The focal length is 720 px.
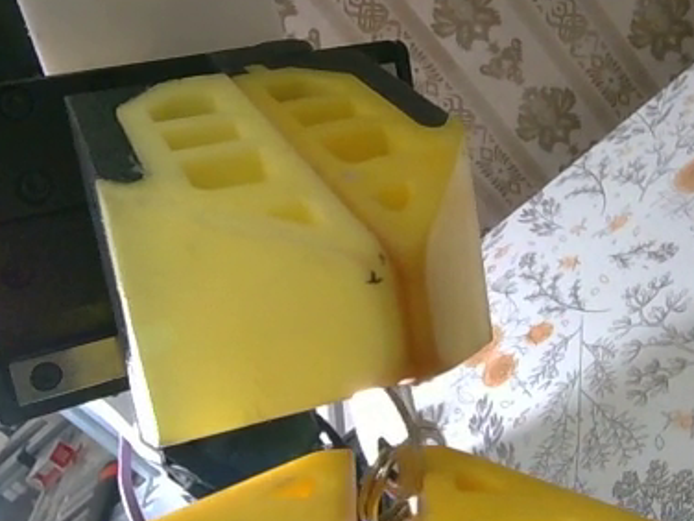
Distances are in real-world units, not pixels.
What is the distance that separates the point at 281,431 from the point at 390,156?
348mm

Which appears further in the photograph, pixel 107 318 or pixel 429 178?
pixel 107 318

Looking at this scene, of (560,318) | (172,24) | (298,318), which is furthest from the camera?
(560,318)

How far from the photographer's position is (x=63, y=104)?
0.425ft

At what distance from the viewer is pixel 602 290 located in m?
0.492

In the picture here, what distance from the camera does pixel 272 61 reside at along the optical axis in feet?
0.414

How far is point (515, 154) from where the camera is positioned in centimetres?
72.5

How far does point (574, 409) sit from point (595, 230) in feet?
0.553

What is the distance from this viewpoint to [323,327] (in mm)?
77

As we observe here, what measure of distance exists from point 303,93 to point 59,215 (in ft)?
0.173

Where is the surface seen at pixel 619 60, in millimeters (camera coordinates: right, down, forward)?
(270, -198, 692)

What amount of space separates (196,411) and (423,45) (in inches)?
25.12

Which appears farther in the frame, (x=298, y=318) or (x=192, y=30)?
(x=192, y=30)

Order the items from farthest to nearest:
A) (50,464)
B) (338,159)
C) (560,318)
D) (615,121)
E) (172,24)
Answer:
(50,464)
(615,121)
(560,318)
(172,24)
(338,159)

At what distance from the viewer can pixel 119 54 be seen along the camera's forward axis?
5.54 inches

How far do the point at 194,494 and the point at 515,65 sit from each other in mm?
490

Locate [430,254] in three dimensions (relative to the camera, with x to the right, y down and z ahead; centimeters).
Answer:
(0.9, -0.1, 7.7)

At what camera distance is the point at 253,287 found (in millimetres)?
79

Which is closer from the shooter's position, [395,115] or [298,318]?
[298,318]

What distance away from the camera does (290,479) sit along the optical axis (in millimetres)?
83

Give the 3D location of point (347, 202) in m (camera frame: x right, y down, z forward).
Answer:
(0.000, -0.007, 0.083)

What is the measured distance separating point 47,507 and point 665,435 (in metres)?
0.885

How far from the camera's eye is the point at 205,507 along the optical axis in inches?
3.04
